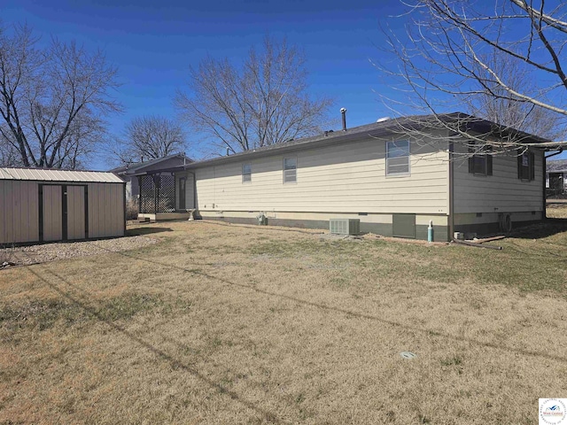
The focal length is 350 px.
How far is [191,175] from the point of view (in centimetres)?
1842

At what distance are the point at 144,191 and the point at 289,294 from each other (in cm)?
1850

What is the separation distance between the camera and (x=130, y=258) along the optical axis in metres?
7.09

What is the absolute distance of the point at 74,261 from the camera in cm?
689

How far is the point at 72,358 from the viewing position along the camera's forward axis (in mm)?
2842

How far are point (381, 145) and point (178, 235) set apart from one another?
22.3ft

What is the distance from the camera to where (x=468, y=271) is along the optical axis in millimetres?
5828

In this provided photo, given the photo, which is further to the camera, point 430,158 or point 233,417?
point 430,158

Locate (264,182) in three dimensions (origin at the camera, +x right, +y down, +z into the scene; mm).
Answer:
(-759, -1182, 13750)

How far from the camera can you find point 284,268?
6.09m

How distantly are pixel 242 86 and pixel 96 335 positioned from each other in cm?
2664

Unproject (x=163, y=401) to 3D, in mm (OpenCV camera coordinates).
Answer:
(-783, 1234, 2252)

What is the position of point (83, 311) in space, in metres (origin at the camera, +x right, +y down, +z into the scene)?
(-2.29, 1.13, 3.95)

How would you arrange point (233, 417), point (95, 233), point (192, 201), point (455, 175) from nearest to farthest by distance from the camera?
point (233, 417), point (455, 175), point (95, 233), point (192, 201)

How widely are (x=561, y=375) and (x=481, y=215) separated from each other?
784 cm

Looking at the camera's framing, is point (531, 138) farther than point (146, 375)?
Yes

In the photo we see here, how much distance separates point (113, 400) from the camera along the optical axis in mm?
2260

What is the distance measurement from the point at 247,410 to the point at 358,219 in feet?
28.4

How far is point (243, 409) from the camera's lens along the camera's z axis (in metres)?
2.18

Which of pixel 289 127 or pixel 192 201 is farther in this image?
pixel 289 127

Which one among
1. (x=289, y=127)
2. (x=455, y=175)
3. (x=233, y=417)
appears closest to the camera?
(x=233, y=417)

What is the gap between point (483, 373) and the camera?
8.41ft

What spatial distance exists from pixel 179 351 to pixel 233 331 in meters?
0.59
